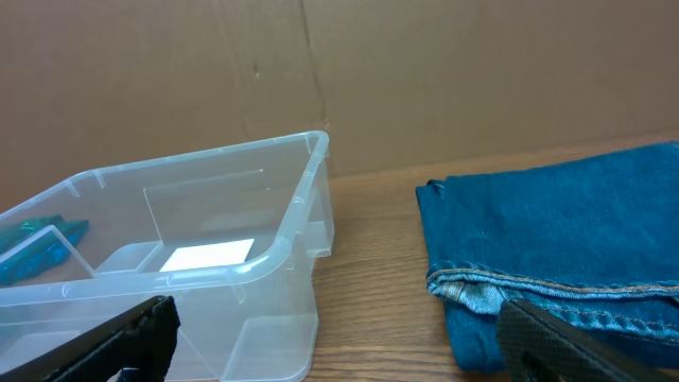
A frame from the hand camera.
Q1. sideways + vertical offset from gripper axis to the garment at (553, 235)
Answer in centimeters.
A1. 19.6 centimeters to the right and 9.6 centimeters down

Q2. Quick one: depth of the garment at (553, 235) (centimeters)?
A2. 31.2 centimeters

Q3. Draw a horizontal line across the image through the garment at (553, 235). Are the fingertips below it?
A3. yes

